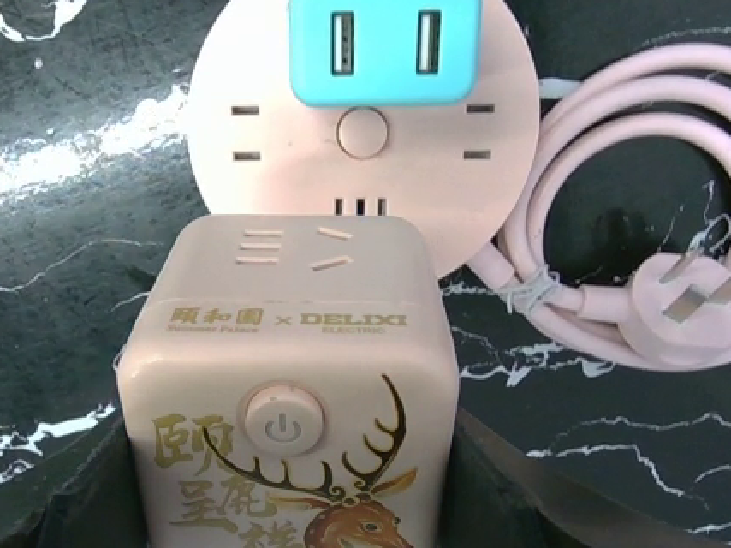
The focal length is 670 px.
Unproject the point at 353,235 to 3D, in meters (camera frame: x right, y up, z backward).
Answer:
(-0.003, 0.008, -0.141)

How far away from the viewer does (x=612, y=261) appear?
24.2 cm

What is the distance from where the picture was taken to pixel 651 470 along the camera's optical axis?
270 mm

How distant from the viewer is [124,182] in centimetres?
22.2

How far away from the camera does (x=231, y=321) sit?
0.11 m

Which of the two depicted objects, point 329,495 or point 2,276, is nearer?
point 329,495

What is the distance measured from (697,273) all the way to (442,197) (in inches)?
3.60

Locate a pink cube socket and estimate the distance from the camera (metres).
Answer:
(288,405), 0.104 metres

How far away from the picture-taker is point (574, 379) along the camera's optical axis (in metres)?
0.26

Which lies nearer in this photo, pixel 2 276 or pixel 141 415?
pixel 141 415

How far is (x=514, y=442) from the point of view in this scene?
262mm

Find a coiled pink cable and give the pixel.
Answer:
[670, 199]

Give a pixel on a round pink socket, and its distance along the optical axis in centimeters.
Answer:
(259, 113), 19.2 centimeters

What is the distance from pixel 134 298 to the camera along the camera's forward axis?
23.4cm

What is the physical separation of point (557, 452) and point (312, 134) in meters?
0.16

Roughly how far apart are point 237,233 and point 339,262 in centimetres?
2.5

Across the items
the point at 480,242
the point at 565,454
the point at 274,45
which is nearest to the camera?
the point at 274,45

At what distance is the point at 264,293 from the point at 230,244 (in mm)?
22

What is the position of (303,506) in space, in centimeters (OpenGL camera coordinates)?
(-1.1, -4.1, -11.5)

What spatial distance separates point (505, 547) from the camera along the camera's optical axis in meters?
0.09
